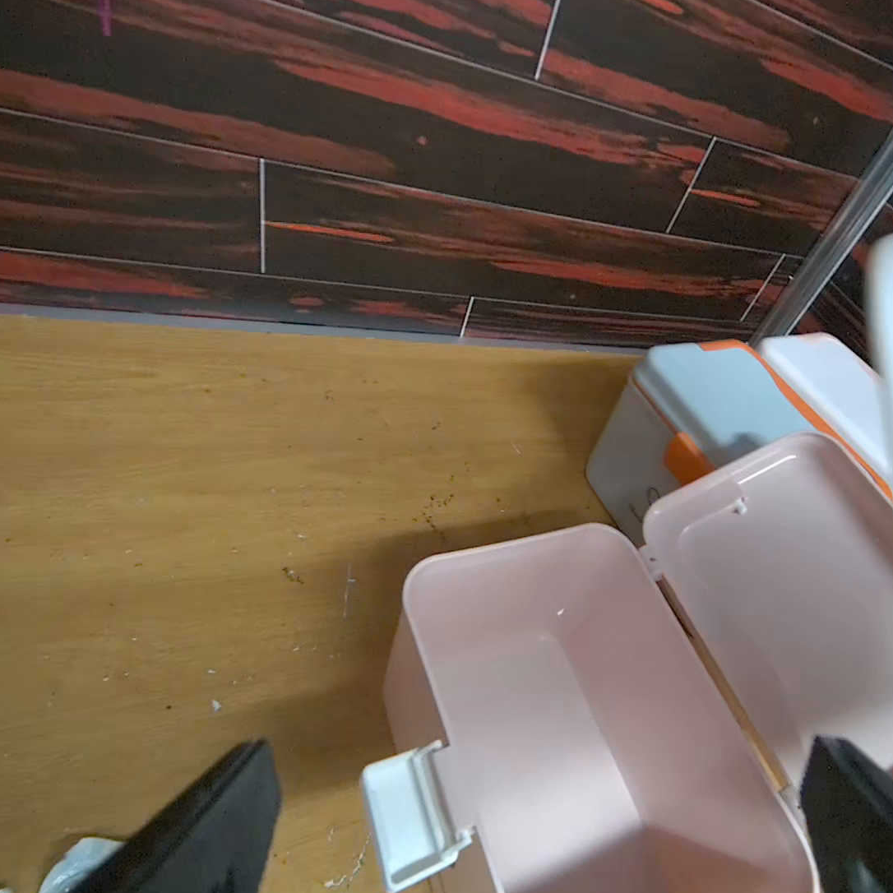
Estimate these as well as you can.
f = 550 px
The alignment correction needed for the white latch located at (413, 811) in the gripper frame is 5.1 cm left and 15.1 cm down.
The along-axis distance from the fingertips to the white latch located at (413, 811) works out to 8.8 cm.
